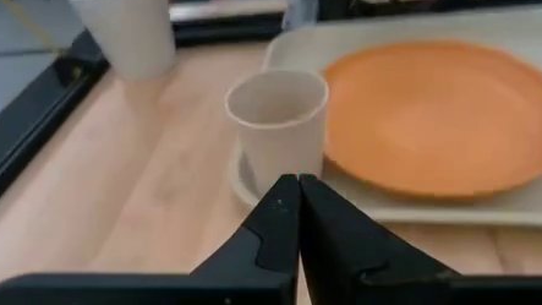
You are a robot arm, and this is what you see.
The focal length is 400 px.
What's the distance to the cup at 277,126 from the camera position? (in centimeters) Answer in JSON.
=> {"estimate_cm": 28.5}
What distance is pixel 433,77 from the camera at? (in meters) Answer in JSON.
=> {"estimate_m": 0.450}
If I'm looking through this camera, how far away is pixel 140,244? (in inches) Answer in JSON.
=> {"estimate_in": 14.1}
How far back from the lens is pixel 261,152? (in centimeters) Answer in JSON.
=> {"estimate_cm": 31.3}
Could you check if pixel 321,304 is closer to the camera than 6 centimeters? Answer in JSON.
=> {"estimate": false}
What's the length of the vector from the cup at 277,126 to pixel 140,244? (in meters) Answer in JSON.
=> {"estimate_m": 0.175}
